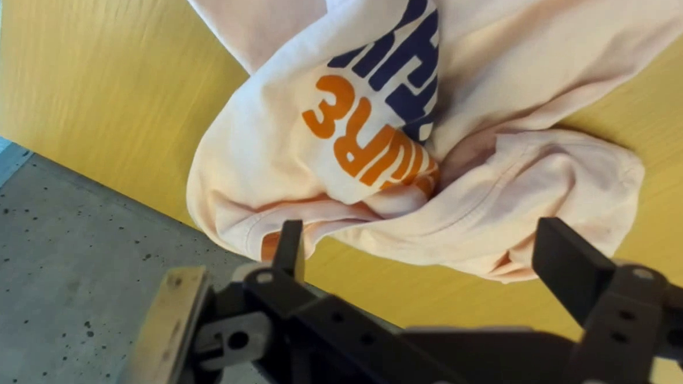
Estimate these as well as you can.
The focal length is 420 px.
Is it the case that the spot at pixel 675,22 lies farther from the camera than the spot at pixel 173,230? (Y/N) N
Is it the case that the yellow counter at pixel 108,69 lies farther from the camera than the spot at pixel 351,276? (Y/N) N
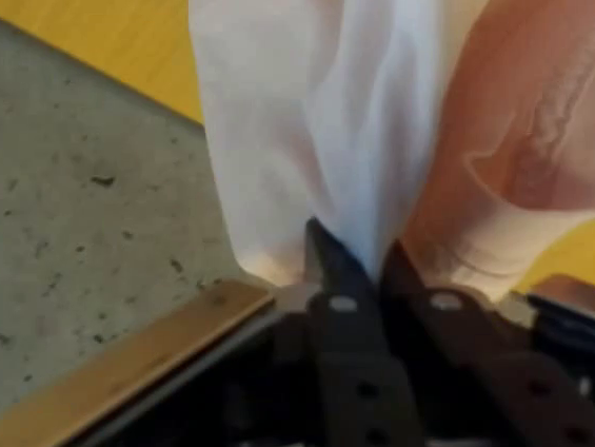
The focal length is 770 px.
Is it the case that the spot at pixel 62,339 lies farther from the camera than the spot at pixel 501,231? (Y/N) Y
Is it the case that the spot at pixel 33,252 lies farther from the camera than the spot at pixel 517,55? (Y/N) Y
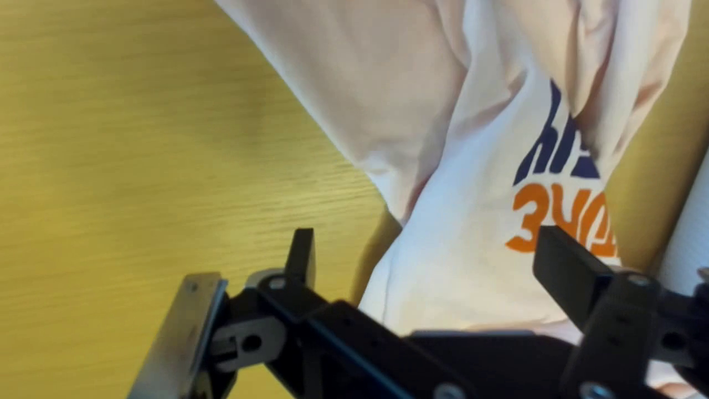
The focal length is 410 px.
Is it the case that the shirt at pixel 471,266 lies farther from the camera than the spot at pixel 346,105? (Y/N) Y
